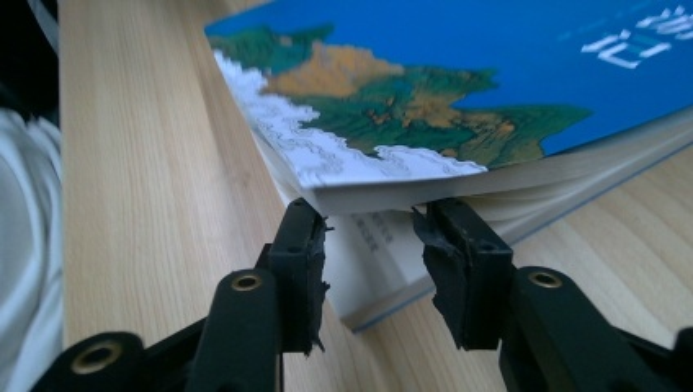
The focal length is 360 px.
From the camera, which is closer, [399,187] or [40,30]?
[399,187]

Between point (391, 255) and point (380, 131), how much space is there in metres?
0.052

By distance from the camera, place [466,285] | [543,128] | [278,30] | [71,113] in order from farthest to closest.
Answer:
[71,113], [278,30], [543,128], [466,285]

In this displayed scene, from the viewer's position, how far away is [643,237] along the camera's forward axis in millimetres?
143

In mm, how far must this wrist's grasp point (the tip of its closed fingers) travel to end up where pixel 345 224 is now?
39

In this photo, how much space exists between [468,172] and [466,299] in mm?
33

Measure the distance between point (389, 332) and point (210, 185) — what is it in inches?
4.27

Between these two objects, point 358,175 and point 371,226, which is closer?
point 358,175

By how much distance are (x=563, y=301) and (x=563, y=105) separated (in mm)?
73

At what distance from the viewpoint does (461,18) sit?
0.167 metres

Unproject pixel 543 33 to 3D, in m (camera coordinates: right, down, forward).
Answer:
(0.085, -0.070, 0.152)

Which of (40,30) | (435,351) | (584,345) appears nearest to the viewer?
(584,345)

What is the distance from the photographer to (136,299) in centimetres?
15.0

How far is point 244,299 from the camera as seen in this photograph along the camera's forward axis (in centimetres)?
6.2

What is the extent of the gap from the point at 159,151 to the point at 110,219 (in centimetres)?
4.2

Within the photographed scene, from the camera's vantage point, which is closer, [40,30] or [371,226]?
[371,226]

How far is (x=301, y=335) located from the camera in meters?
0.072

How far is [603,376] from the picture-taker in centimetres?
4.6

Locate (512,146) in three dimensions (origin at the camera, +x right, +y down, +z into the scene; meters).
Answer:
(0.045, -0.014, 0.097)

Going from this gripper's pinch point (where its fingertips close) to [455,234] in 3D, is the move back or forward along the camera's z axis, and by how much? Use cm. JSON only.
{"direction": "back", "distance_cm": 3.3}

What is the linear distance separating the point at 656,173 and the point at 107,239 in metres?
0.251

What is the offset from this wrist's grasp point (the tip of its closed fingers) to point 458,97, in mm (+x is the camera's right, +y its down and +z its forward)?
(29, -40, 7)

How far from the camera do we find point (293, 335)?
7.2 centimetres

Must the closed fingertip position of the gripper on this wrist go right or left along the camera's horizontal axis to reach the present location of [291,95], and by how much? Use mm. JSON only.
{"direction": "left", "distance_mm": 29}

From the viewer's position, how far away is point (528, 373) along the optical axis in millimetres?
64

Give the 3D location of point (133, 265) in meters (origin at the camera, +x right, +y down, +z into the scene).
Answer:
(-0.095, 0.031, 0.158)

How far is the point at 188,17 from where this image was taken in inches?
9.53
